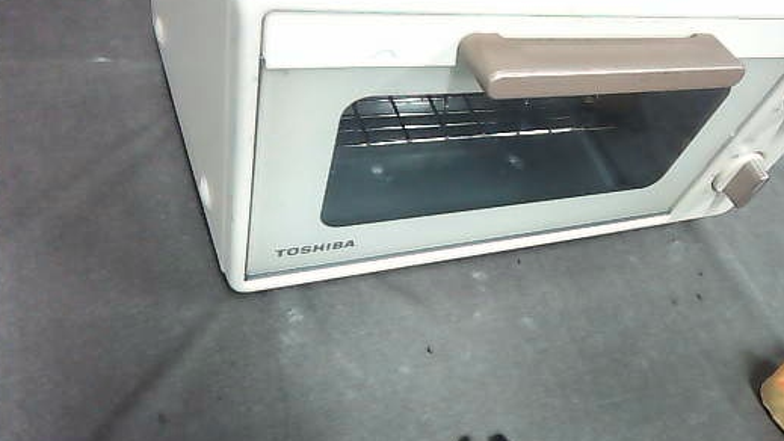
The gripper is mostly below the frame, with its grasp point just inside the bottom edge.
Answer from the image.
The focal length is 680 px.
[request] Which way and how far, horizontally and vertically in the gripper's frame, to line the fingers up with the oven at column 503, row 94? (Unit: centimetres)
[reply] right: 0.8 and up: 5.1
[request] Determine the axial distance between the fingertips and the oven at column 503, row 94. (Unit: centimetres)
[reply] 15.7
